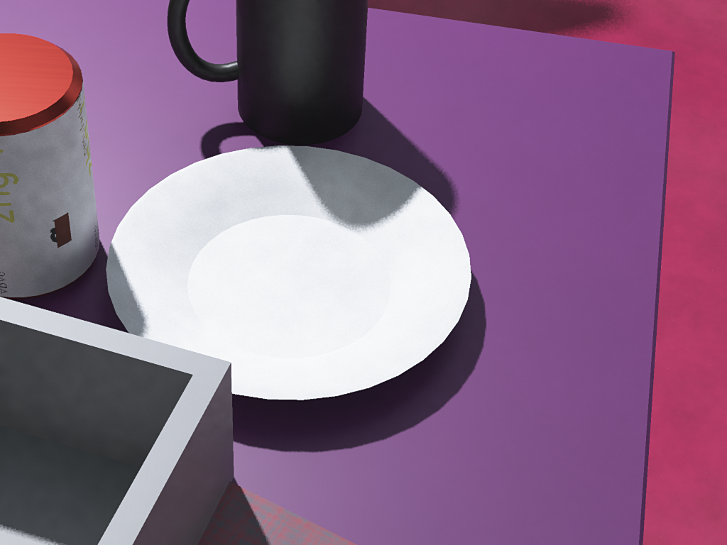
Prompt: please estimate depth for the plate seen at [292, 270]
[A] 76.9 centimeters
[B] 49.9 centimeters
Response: [A]

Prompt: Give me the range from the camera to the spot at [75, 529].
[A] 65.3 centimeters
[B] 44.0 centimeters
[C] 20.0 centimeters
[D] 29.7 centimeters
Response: [A]

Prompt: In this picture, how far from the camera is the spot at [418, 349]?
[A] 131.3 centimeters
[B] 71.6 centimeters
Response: [B]

